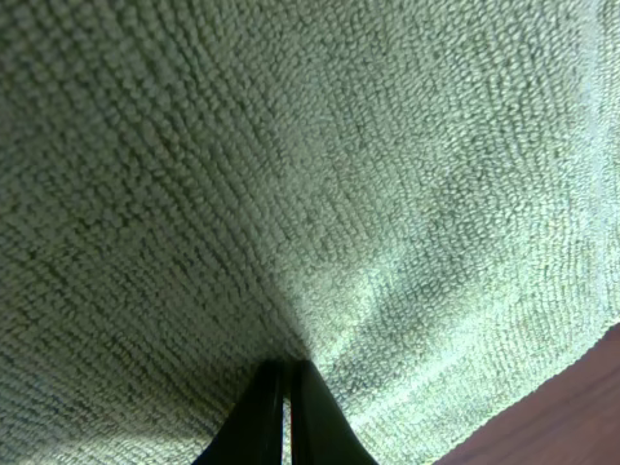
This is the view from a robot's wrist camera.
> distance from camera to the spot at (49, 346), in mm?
65 mm.
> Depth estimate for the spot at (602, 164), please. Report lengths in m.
0.106 m.
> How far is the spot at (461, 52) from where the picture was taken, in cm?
7.5 cm.
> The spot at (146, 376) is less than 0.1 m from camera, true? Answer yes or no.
Yes.
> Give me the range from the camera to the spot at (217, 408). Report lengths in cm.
8.7 cm.
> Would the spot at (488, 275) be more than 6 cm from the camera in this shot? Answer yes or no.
Yes.
